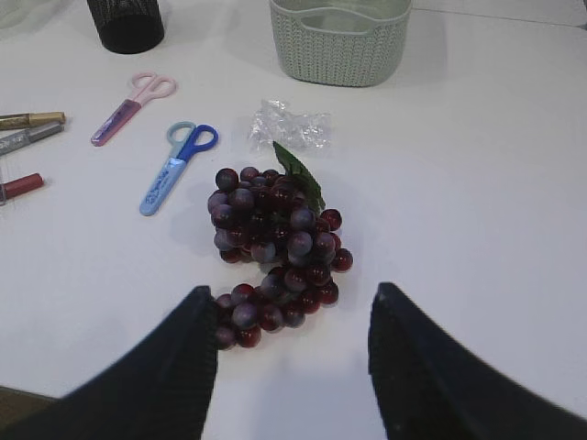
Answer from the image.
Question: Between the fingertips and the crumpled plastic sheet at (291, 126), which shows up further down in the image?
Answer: the fingertips

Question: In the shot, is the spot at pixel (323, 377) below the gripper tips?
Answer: yes

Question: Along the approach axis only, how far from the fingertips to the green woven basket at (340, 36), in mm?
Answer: 389 millimeters

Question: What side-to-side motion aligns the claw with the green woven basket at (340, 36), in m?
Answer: right by 0.06 meters

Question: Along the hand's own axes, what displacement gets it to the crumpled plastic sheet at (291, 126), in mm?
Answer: right by 7 millimeters; down by 54 millimeters; forward by 380 millimeters

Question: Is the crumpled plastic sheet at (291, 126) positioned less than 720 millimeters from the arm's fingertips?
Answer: yes

